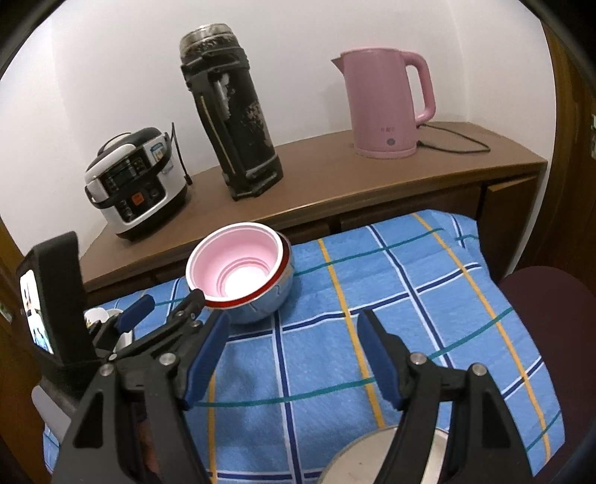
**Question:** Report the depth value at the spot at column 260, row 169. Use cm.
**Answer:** 37.4 cm

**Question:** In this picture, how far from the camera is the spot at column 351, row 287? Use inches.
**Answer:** 10.1 in

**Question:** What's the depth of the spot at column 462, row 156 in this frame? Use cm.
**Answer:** 34.6 cm

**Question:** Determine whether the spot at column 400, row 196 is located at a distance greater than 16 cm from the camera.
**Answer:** Yep

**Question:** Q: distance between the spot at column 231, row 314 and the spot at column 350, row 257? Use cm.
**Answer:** 16.6 cm

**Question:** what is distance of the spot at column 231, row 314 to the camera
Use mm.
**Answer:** 214 mm

